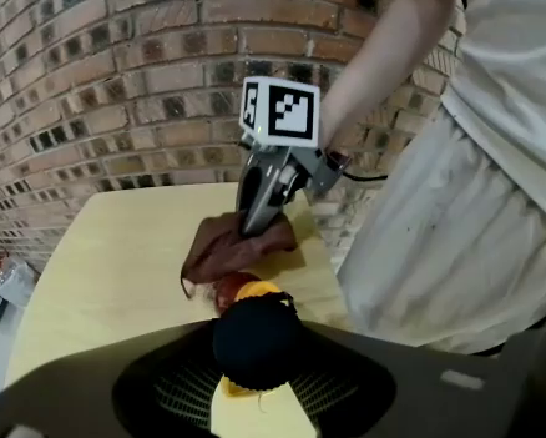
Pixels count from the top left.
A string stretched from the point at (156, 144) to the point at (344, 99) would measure 401mm.
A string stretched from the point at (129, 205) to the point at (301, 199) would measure 435mm.
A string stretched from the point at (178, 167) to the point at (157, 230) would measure 179mm.
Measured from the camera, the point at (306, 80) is 342mm away.
